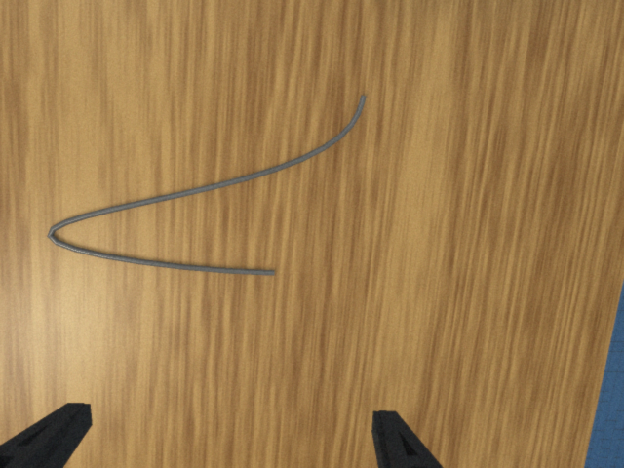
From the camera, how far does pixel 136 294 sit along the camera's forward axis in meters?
0.37

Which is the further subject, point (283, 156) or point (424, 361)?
point (424, 361)

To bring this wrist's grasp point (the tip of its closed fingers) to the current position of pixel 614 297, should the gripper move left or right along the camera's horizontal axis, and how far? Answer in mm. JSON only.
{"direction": "right", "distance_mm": 281}

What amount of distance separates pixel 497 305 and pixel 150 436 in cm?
30.1

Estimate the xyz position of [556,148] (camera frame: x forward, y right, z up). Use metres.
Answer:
(0.401, 0.196, 0.068)

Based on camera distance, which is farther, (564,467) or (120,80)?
(564,467)

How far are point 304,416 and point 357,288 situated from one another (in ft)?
0.38

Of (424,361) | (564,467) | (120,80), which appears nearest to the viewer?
(120,80)

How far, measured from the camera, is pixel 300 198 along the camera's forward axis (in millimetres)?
375

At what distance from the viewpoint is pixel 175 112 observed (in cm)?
34.8

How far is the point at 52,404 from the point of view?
375 mm

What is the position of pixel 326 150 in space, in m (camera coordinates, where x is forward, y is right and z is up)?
(0.371, 0.010, 0.062)

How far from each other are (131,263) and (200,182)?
0.255 feet

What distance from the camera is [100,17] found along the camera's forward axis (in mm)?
328

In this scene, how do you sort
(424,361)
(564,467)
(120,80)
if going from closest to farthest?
(120,80), (424,361), (564,467)

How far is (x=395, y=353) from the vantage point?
0.41m

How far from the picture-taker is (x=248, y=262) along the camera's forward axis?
0.38 metres

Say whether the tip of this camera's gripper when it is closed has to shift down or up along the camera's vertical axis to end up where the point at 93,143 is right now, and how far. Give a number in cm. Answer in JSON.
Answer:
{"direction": "up", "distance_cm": 9.9}

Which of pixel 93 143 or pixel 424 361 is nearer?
pixel 93 143

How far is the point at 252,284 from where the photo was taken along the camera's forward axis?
1.254 ft

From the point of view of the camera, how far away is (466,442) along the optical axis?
44.4 cm

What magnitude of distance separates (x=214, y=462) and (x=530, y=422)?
28.0cm

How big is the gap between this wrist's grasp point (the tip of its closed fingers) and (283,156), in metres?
0.28

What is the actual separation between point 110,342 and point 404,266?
0.761 feet

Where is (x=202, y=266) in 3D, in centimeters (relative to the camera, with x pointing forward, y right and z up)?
(37.0, -8.1, -2.4)

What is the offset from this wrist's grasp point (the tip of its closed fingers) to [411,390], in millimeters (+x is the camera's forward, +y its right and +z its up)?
(323, 101, -95)

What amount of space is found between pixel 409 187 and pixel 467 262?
8.1cm
